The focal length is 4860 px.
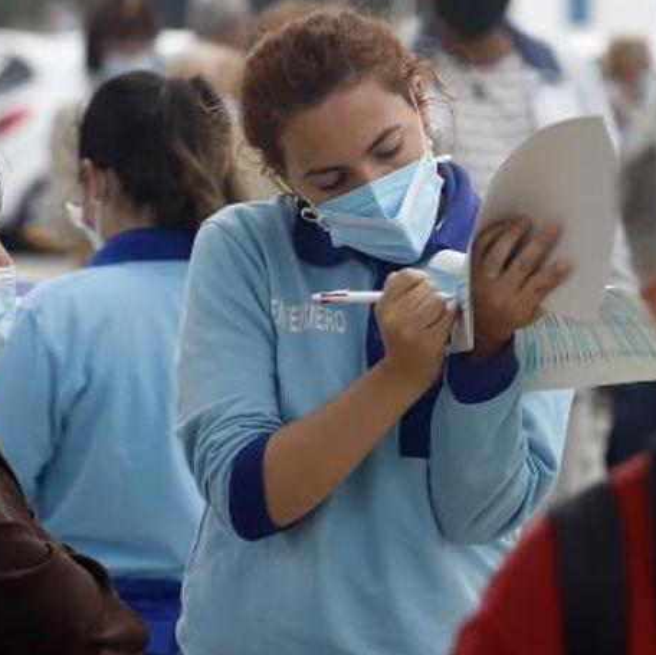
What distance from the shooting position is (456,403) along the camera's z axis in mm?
5989

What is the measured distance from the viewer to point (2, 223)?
3782 centimetres

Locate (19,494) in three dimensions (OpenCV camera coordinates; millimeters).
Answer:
(-440, 238, 6953)

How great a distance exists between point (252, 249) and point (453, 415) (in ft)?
1.72

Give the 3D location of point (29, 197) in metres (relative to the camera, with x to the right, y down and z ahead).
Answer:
(-2.26, -0.98, 36.78)

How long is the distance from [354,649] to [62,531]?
7.44 feet

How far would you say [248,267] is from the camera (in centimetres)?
638

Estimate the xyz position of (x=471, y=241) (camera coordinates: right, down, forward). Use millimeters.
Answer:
(165, -100, 5610)

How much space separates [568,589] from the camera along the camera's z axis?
4.15 meters

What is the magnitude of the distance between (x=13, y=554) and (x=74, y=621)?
0.15 metres

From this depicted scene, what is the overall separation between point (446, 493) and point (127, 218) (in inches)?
104

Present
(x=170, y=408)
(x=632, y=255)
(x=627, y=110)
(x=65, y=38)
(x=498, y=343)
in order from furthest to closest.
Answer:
1. (x=65, y=38)
2. (x=627, y=110)
3. (x=170, y=408)
4. (x=498, y=343)
5. (x=632, y=255)

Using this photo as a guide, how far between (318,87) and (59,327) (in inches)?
82.8

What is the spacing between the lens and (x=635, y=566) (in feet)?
13.7

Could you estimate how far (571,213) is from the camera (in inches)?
215

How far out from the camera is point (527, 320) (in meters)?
5.67

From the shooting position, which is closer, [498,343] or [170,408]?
[498,343]

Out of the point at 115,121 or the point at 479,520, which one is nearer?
the point at 479,520

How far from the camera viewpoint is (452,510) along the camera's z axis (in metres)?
6.17

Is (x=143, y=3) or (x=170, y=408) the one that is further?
(x=143, y=3)

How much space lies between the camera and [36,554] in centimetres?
654

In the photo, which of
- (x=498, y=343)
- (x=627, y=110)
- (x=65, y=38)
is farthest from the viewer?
(x=65, y=38)

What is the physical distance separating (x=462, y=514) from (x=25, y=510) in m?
0.96
